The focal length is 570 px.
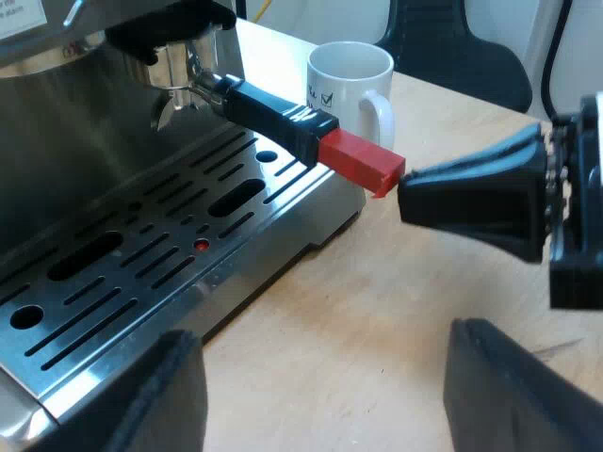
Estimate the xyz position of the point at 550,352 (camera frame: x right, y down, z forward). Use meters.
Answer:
(0.171, 0.080, 0.408)

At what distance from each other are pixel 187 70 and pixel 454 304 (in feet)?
0.84

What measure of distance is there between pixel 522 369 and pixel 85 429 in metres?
0.07

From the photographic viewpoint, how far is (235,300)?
395mm

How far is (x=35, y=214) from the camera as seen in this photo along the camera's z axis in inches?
15.43

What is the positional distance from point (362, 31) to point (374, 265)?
1.16m

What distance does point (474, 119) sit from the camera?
25.36 inches

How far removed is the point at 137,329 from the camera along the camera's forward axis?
344 millimetres

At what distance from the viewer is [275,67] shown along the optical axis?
2.379 ft

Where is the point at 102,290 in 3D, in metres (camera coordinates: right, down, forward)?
(-0.131, 0.032, 0.364)

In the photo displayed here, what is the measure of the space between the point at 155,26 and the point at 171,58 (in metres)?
0.02

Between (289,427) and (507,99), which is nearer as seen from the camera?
(289,427)

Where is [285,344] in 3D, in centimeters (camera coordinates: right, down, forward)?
(-1.7, 7.4, 40.6)

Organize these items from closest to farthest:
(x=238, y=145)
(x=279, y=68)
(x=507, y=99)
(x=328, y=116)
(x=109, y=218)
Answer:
(x=328, y=116) < (x=109, y=218) < (x=238, y=145) < (x=279, y=68) < (x=507, y=99)

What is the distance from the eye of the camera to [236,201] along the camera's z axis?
0.45 meters

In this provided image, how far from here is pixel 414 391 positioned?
38.1 cm

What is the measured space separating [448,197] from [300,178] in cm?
19.8

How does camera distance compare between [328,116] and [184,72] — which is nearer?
[328,116]

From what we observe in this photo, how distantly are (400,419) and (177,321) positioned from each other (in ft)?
0.51

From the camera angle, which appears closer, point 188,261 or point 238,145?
point 188,261

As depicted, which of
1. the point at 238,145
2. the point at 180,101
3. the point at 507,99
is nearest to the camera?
the point at 180,101

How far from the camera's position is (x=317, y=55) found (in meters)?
0.55

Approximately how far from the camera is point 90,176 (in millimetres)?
415
